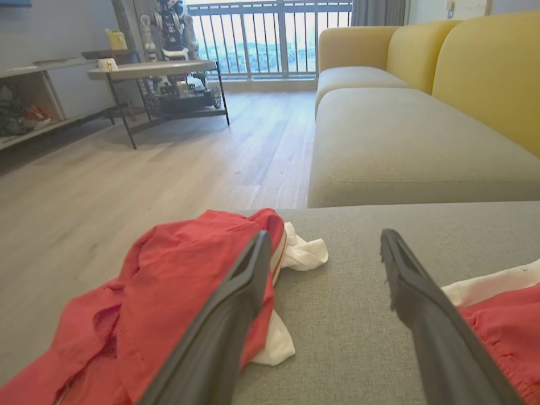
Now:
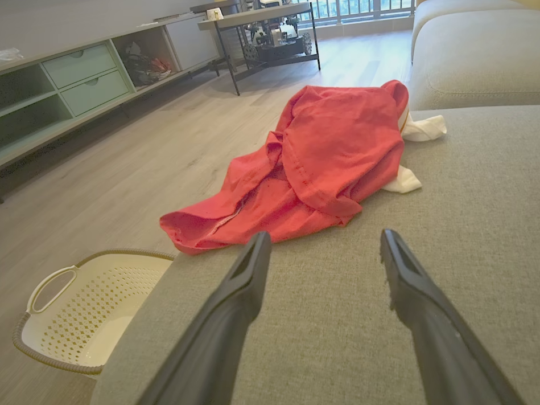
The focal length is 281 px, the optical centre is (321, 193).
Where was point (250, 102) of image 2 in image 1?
[148, 158]
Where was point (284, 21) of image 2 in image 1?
[190, 74]
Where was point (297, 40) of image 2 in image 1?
[206, 93]
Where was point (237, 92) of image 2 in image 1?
[133, 145]
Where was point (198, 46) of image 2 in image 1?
[88, 93]
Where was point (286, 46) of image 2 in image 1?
[193, 98]
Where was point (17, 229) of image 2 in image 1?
out of view
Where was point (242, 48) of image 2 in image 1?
[142, 97]
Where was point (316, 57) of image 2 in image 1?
[224, 112]
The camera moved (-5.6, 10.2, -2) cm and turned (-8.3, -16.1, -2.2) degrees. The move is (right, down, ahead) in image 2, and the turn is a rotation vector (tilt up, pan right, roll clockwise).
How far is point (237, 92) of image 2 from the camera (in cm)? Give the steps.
Match in image 1: (133, 145)
Lens distortion: small
Corrected for the turn = (133, 145) rotated by (8.3, 16.1, 2.2) degrees = (230, 106)
Shift in y = 106 − 92 = 14 px
Pixels from centre = 106 − 193 = -87 px
Depth = (focal length × move down − pixels from centre × move ahead) / shift = (281 × 10.2 − (-87) × (-2)) / 14 = (2866.2 − 174) / 14 = 2692.2 / 14 = 192.3 cm
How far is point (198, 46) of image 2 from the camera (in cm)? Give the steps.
Match in image 1: (88, 93)
Lens distortion: too large to triangulate
Estimated depth ≈ 213.2 cm
